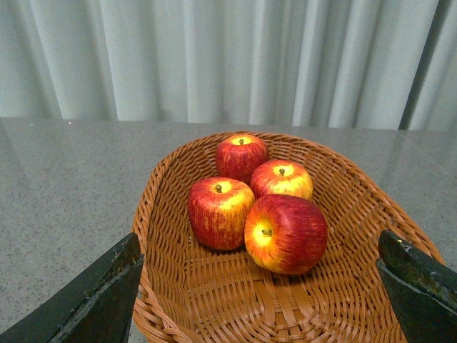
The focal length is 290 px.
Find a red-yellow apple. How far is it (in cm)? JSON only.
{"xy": [286, 230], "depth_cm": 22.2}
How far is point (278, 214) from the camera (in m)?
0.229
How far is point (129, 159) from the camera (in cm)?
48.6
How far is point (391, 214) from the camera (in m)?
0.256
